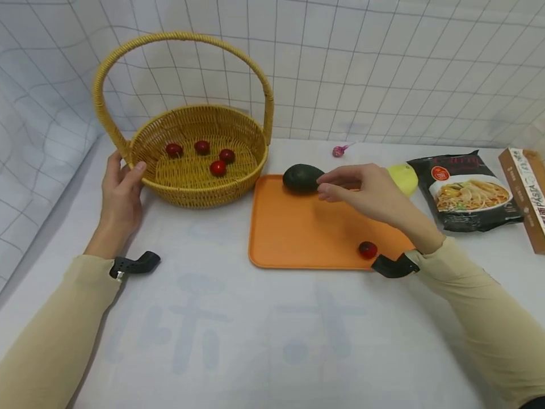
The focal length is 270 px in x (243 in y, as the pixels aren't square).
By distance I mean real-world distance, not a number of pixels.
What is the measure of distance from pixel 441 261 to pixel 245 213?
1.077 feet

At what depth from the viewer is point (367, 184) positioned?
37.1 cm

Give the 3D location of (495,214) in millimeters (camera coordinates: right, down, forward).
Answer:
(414, 20, 473)

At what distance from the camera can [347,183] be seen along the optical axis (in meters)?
0.433

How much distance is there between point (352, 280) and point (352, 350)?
0.368 ft

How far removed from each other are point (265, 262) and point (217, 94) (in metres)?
0.378

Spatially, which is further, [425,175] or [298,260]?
[425,175]

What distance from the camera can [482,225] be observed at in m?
0.477

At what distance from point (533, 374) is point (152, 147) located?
27.11 inches

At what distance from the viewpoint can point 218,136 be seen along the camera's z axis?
62.2 centimetres

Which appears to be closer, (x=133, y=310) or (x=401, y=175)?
(x=133, y=310)

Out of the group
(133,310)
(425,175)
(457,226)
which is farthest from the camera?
(425,175)

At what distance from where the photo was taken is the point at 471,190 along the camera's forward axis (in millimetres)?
489

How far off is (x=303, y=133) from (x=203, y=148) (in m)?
0.225

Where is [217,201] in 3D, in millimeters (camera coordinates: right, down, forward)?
(-99, -6, 502)

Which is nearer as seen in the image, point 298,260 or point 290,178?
point 298,260

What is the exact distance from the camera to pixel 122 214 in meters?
0.444

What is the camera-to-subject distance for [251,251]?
469mm

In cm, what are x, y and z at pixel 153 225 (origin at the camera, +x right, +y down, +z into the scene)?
(-20.6, 4.1, 49.4)

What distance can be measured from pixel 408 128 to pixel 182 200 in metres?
0.518

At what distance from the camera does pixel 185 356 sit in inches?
15.06

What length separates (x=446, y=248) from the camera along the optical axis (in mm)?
314

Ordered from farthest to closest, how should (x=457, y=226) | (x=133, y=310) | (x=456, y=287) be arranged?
(x=457, y=226) > (x=133, y=310) > (x=456, y=287)
